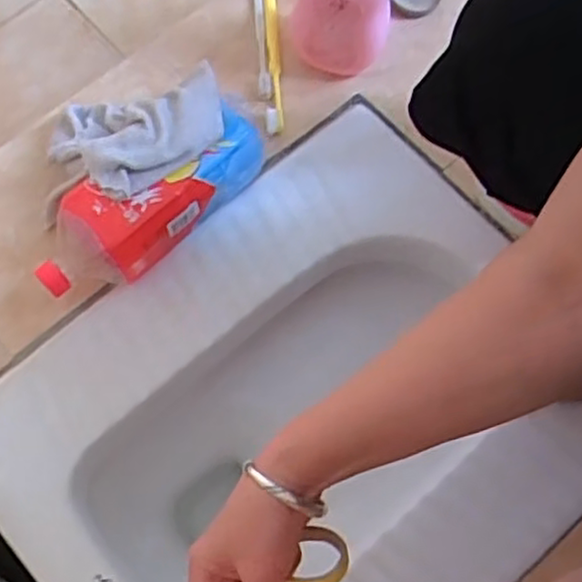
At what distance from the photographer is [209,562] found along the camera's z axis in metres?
0.38

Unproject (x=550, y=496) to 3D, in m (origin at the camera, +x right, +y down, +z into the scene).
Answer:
(0.223, 0.178, 0.605)

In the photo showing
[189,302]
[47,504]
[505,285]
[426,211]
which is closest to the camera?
[505,285]

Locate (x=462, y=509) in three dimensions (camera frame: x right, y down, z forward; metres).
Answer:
(0.147, 0.189, 0.597)

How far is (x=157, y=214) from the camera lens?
0.58 meters

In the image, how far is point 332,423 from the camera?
0.38 m

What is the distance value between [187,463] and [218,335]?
156 millimetres

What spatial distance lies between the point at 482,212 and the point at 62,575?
0.51m

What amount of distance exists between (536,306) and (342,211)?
34.9cm

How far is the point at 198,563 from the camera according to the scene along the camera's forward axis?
0.38m

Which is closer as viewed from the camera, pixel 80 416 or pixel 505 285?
pixel 505 285

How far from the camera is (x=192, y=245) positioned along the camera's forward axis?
2.112 ft

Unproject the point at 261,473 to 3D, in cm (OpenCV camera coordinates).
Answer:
(-1.7, 10.2, 38.3)

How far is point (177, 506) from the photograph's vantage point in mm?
701

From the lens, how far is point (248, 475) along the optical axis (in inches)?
15.23

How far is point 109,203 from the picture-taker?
583mm

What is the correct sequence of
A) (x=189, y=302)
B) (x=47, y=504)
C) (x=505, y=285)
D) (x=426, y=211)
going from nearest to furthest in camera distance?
(x=505, y=285) → (x=47, y=504) → (x=189, y=302) → (x=426, y=211)

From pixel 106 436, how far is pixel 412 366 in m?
0.32

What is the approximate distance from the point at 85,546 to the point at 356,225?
1.247ft

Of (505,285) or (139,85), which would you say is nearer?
(505,285)

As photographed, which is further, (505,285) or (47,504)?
(47,504)

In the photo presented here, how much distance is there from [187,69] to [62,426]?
385 mm

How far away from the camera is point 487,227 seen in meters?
0.70
